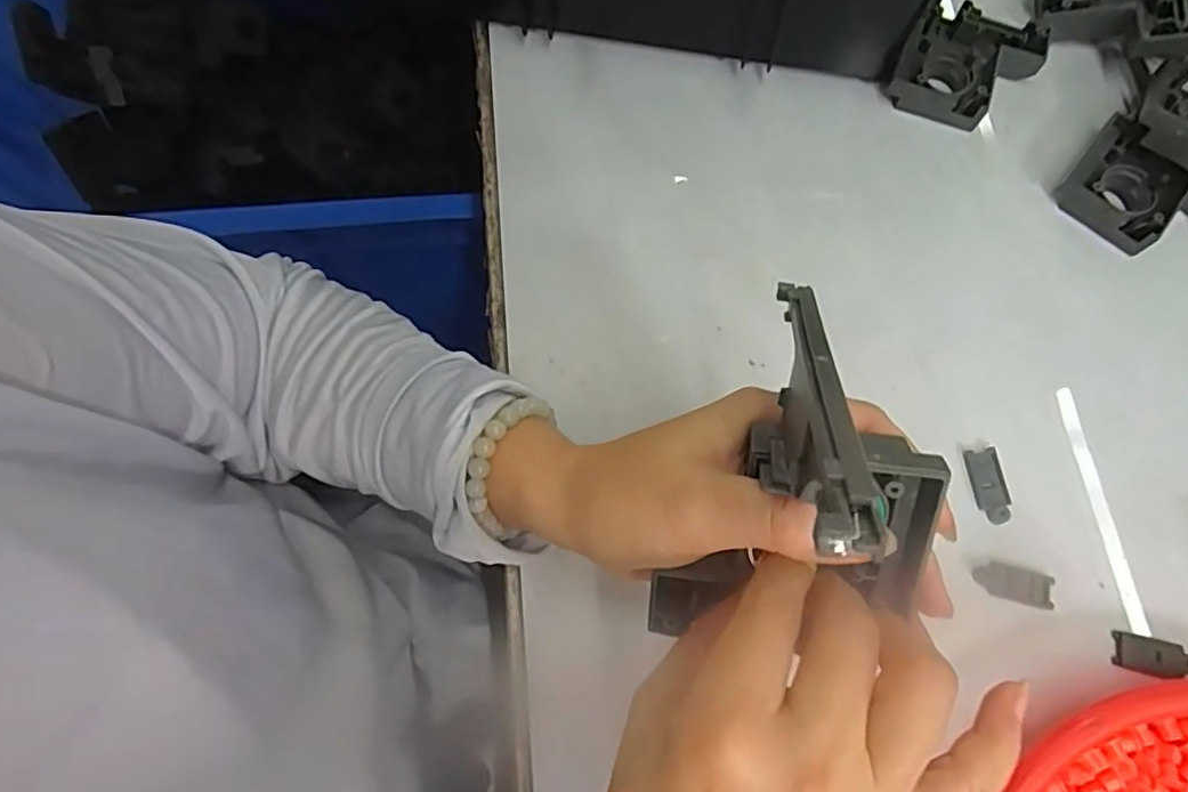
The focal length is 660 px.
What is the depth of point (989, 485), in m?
0.317
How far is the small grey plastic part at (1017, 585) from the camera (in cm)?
30.6
